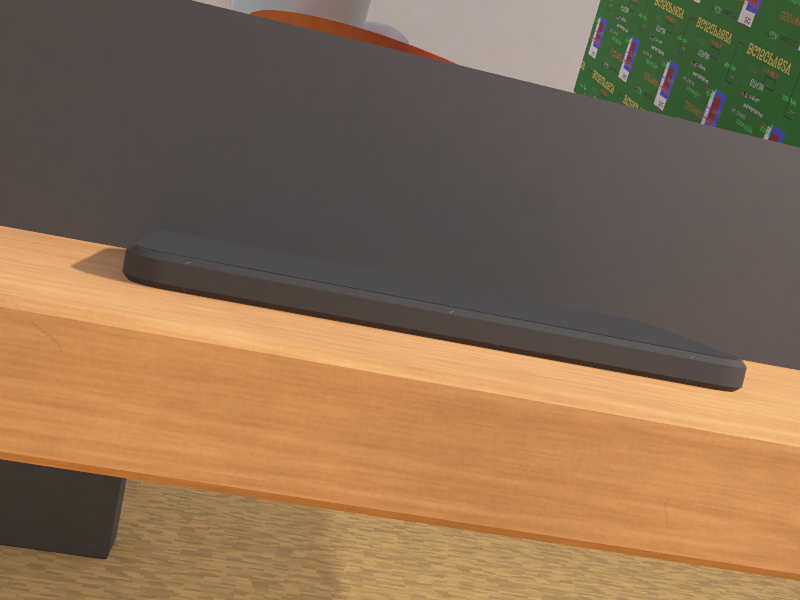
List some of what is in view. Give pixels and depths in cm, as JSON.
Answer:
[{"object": "phone", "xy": [424, 309], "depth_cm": 22.6}]

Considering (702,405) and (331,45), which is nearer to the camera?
(702,405)

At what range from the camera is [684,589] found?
7.975 feet

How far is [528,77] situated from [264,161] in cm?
358.0

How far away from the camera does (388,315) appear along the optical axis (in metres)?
0.23

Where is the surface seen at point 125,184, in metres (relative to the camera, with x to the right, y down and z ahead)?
(-0.081, -0.034, 0.290)

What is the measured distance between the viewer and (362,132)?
30.3 centimetres

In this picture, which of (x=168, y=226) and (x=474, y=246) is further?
(x=474, y=246)

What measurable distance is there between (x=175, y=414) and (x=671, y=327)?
206 mm

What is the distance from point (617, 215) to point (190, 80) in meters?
0.14

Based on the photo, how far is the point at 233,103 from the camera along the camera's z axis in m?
0.29

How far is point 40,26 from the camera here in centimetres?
27.9

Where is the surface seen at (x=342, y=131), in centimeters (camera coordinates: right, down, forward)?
(-1.8, -5.2, 30.1)

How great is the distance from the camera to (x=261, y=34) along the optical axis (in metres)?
0.29

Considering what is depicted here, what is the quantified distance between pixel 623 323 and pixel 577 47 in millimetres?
3518

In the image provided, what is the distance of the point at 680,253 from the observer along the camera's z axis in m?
0.33

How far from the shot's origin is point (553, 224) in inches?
12.59

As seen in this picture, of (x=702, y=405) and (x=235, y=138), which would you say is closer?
(x=702, y=405)
